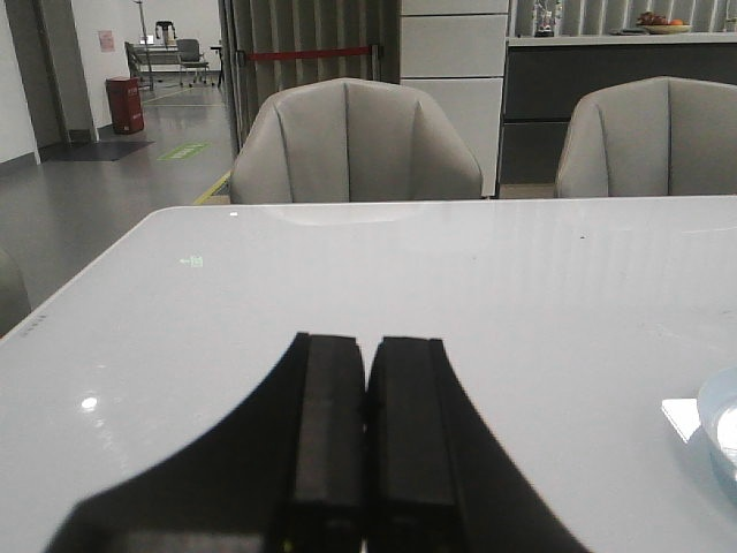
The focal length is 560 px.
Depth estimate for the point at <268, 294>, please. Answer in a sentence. I'd say 61.4 centimetres.
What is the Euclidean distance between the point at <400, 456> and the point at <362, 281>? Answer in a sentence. I'd say 56.0 centimetres.
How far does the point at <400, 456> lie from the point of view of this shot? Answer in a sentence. Its depth is about 7.9 centimetres.
